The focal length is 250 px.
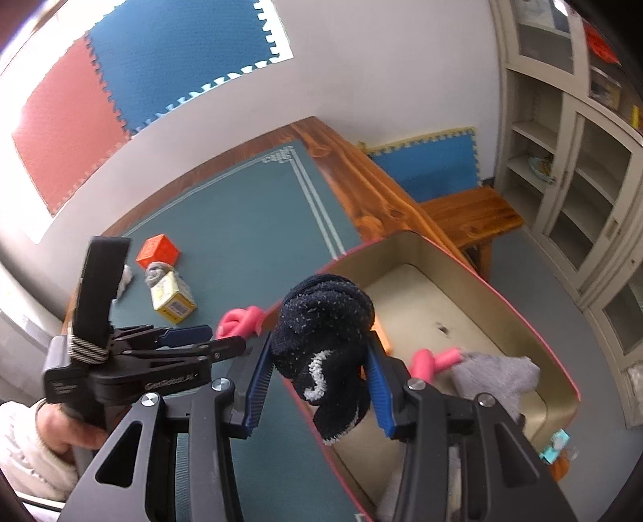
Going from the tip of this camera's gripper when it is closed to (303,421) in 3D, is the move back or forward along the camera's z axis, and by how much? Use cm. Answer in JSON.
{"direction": "forward", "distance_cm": 7.3}

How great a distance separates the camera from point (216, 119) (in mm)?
630

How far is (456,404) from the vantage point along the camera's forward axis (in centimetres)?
6.7

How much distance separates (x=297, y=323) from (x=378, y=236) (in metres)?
0.232

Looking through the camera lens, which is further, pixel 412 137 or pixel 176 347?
pixel 412 137

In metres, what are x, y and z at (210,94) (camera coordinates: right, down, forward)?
(-0.328, -0.562, 0.564)

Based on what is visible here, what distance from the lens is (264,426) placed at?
206mm

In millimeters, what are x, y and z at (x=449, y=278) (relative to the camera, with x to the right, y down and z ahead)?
(130, 4, 215)

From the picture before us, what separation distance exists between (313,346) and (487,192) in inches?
36.70

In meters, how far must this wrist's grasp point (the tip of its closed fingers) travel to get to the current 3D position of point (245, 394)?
0.062

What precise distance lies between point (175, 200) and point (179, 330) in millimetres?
519

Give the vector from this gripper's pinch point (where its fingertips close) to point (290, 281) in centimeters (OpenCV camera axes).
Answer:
(-3.3, -2.8, 17.5)

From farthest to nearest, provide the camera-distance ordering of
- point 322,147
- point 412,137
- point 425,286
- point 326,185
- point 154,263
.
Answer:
point 412,137, point 322,147, point 326,185, point 154,263, point 425,286

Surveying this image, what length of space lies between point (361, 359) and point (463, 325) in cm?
16.2

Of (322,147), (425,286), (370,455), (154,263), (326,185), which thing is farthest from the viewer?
(322,147)

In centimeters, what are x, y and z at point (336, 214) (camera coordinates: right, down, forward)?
(3.0, -8.8, 35.6)

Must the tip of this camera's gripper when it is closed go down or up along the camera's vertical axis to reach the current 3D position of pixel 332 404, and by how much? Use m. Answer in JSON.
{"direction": "down", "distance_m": 0.025}

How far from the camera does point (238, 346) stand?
0.210 metres

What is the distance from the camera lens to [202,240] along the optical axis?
16.48 inches

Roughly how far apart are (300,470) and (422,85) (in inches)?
43.49

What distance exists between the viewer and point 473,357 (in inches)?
5.96

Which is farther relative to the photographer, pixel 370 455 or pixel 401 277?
pixel 401 277

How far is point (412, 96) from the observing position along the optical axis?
0.696 metres

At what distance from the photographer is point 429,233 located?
0.293m

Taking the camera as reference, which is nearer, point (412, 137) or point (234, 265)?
point (234, 265)

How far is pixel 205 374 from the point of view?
0.145 m

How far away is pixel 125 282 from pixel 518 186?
6.406 feet
